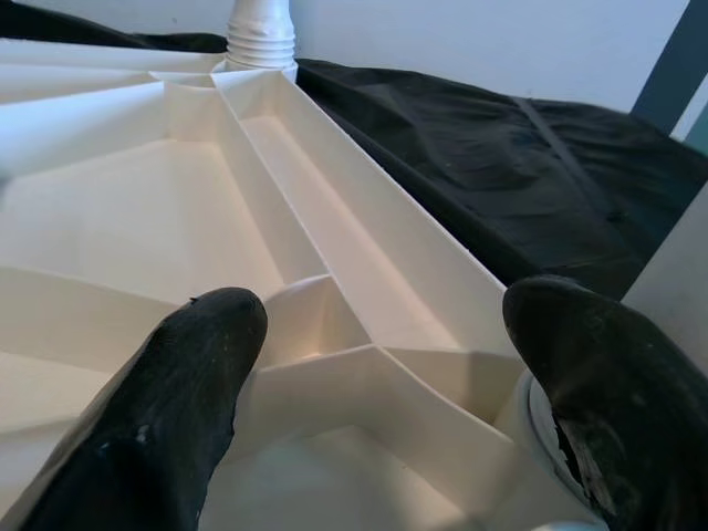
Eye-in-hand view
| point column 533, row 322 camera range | 9.2 cm |
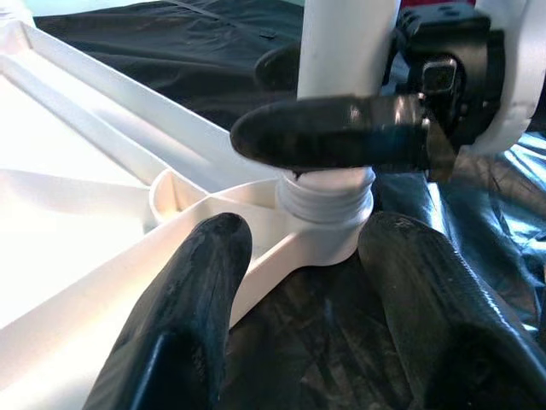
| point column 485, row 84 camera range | 11.5 cm |
